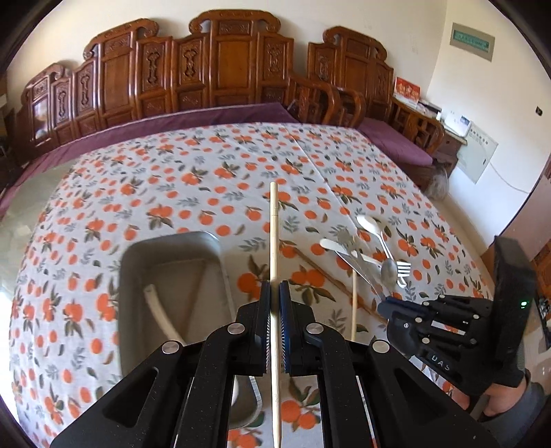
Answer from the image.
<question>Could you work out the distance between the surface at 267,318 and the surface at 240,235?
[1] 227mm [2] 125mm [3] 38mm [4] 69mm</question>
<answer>1</answer>
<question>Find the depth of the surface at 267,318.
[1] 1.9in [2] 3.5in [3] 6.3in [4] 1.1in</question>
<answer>2</answer>
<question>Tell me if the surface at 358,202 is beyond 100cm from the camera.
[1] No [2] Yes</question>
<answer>1</answer>
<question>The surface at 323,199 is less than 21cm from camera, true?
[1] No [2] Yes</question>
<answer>1</answer>
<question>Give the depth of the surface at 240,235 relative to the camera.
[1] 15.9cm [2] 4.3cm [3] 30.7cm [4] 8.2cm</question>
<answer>3</answer>
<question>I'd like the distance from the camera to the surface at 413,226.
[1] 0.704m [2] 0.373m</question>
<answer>2</answer>
